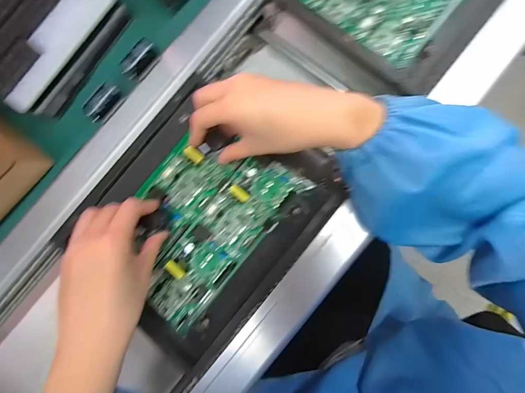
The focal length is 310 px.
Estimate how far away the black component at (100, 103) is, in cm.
36.0
